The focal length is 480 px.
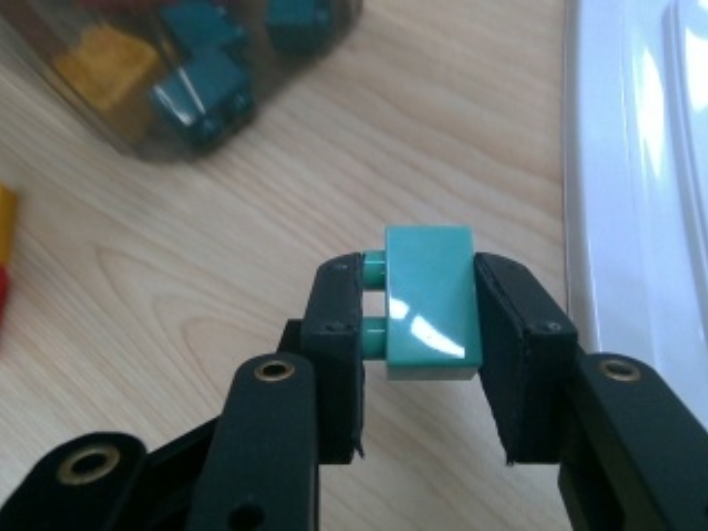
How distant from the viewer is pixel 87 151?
19.6cm

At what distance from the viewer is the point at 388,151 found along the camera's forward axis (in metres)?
0.18

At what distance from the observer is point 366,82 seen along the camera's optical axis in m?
0.20

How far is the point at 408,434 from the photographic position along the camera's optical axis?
0.14 meters

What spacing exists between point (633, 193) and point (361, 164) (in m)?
0.09

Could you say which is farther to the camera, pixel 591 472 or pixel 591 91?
pixel 591 91

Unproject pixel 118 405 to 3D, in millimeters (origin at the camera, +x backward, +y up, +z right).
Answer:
(-150, -43, -72)

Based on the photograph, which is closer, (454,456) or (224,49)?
(454,456)

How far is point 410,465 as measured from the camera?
0.13m

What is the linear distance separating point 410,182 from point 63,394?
13.3 cm

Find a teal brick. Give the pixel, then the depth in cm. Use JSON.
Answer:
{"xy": [428, 297], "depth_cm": 9.5}

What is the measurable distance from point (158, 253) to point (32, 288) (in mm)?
45

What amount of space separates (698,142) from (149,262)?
194 mm

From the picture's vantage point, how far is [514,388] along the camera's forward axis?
0.07 meters

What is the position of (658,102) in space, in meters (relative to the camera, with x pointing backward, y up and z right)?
(-0.168, 0.059, 0.111)

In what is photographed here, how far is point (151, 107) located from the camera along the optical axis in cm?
16.3

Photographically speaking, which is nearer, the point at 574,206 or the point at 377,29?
the point at 574,206

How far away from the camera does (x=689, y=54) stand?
0.17 meters
